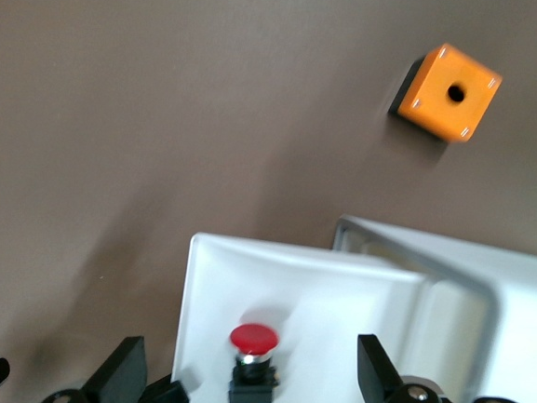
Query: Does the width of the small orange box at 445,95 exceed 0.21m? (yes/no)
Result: no
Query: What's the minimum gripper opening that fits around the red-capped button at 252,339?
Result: It measures about 0.024m.
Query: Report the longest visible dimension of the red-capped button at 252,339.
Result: 0.035m end to end.
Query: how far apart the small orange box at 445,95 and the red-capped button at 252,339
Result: Close to 0.316m.
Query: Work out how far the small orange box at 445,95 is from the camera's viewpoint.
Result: 0.381m, roughly.
